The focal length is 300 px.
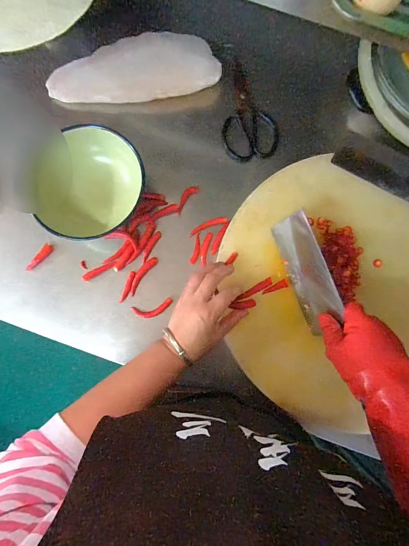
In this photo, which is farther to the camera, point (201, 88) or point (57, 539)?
point (201, 88)

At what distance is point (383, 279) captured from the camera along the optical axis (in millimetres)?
479

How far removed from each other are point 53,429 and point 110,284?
0.241 m

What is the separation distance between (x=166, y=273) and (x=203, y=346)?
0.207 meters

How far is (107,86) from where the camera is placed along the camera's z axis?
0.547 meters

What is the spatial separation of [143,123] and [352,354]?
531 mm

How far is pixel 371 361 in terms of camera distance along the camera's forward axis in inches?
12.68

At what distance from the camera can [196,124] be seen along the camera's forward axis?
1.908ft

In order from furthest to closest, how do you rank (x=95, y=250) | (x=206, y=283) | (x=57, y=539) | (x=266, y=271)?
(x=95, y=250), (x=266, y=271), (x=206, y=283), (x=57, y=539)

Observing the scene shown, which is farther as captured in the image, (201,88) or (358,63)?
(201,88)

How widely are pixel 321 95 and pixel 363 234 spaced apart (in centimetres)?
25.5

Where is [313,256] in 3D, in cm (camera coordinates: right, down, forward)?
(14.4, -2.1, 39.1)

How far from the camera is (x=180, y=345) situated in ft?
1.280

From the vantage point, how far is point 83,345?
0.503m

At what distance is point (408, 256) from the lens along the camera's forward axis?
1.530 feet

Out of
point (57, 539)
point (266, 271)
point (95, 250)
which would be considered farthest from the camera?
point (95, 250)

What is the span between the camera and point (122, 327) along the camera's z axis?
50.5 cm

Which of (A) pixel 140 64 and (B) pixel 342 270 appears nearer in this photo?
(B) pixel 342 270

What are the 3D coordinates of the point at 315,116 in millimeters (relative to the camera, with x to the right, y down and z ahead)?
(196, -277, 526)

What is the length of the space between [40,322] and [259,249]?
1.266 ft

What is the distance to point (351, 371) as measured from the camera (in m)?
0.333

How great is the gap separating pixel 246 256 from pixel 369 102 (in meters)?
0.319

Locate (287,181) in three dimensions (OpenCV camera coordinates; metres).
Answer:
(0.129, -0.142, 0.462)
